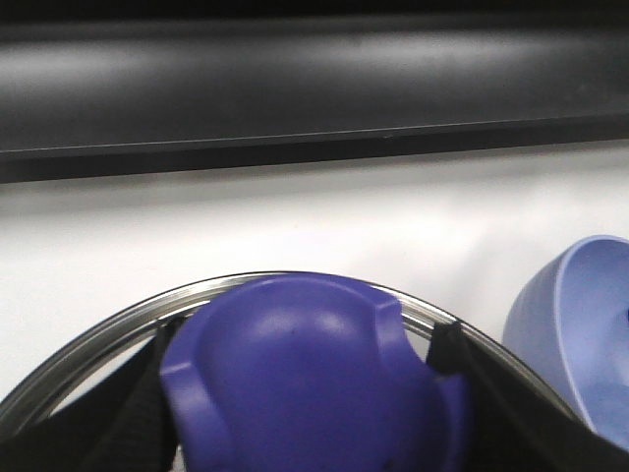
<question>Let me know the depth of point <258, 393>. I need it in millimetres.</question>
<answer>102 mm</answer>
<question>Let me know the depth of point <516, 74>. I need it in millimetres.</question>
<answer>376 mm</answer>
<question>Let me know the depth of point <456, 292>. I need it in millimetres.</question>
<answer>489 mm</answer>
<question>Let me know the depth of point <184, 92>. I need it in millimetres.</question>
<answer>330 mm</answer>
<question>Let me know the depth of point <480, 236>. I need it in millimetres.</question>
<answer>472 mm</answer>
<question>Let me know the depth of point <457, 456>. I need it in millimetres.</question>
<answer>90 mm</answer>
